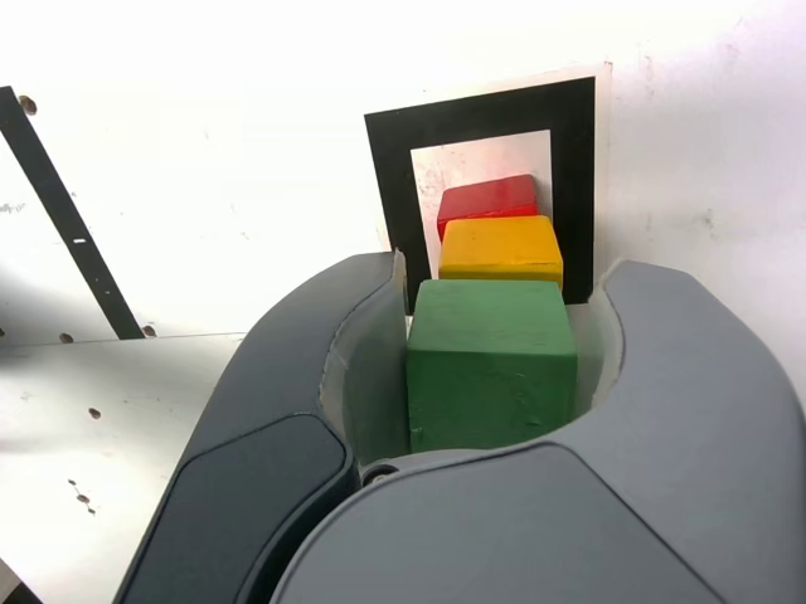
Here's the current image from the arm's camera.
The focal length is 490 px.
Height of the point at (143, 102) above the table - 0.0 cm
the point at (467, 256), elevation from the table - 7.4 cm
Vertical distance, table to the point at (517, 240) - 6.4 cm
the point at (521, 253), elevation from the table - 7.4 cm
